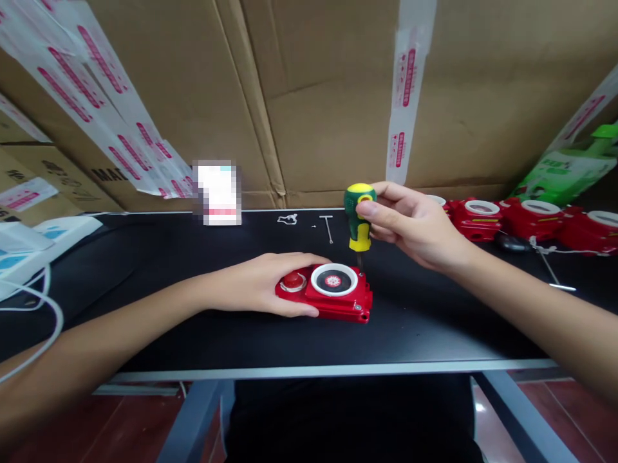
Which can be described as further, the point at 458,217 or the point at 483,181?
the point at 483,181

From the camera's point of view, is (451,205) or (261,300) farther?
(451,205)

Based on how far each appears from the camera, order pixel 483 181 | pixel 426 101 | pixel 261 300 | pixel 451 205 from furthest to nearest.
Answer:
1. pixel 483 181
2. pixel 451 205
3. pixel 426 101
4. pixel 261 300

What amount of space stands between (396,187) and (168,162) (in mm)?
446

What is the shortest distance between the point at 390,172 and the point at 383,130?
106 millimetres

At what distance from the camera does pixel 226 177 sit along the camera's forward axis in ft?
1.442

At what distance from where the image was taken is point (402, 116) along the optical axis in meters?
0.336

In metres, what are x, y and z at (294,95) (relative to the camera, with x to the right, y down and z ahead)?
(-0.022, -0.287, 0.322)

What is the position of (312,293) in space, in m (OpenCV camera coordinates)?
(0.004, 0.091, 0.222)

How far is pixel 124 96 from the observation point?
0.335m

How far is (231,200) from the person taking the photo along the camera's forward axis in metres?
0.445

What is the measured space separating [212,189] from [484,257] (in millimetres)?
478

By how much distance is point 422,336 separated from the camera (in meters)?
0.230

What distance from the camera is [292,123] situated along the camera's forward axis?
35.9 centimetres

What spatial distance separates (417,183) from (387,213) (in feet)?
1.133

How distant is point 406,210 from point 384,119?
0.272 meters

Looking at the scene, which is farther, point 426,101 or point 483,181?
point 483,181

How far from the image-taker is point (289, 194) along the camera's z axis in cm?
48.2

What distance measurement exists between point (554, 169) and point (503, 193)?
128 mm

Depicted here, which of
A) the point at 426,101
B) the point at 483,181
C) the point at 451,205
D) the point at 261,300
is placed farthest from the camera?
the point at 483,181

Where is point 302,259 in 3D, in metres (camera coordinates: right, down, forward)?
(-0.007, 0.045, 0.244)

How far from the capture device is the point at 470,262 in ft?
0.557

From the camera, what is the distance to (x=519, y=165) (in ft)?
1.322
